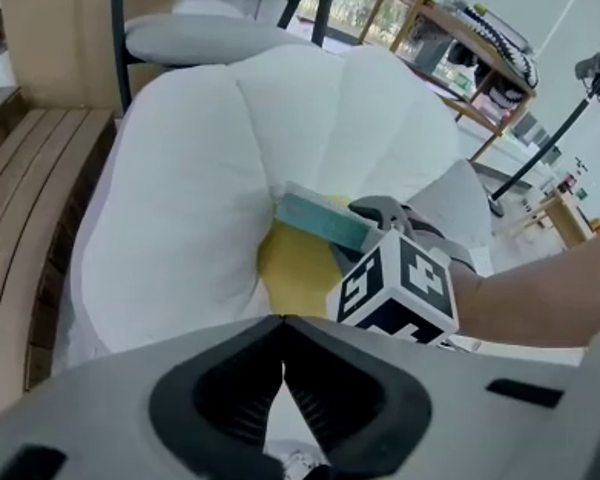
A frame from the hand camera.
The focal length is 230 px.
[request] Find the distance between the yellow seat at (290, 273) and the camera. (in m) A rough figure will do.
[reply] Approximately 0.37 metres.
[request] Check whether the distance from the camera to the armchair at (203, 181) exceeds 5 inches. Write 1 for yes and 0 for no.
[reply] 1
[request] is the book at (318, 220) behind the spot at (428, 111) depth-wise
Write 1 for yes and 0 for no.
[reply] 0
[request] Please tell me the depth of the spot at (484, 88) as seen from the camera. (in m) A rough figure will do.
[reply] The spot at (484, 88) sits about 0.79 metres away.
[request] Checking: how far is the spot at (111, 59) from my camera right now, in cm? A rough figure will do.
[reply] I'd say 45 centimetres.
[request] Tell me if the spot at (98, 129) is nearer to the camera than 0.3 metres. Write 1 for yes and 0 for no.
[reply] 0
